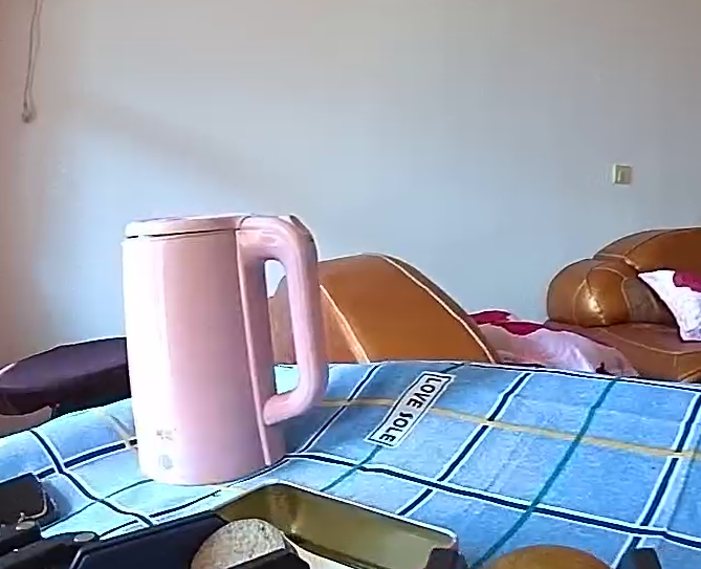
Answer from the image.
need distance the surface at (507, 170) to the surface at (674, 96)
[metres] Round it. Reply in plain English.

The distance from the surface at (507, 170) to the surface at (674, 96) is 0.99m.

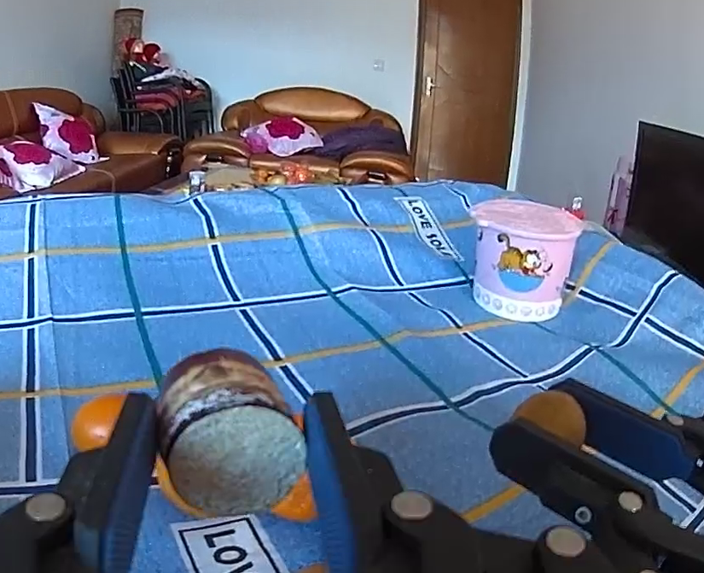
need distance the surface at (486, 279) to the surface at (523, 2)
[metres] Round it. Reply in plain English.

The distance from the surface at (486, 279) to the surface at (523, 2) is 4.33m.

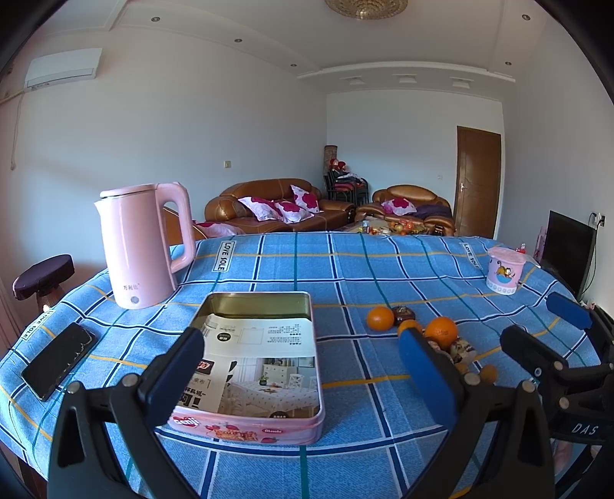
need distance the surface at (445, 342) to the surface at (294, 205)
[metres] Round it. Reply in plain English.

The distance from the surface at (445, 342) to the surface at (294, 205) is 2.76m.

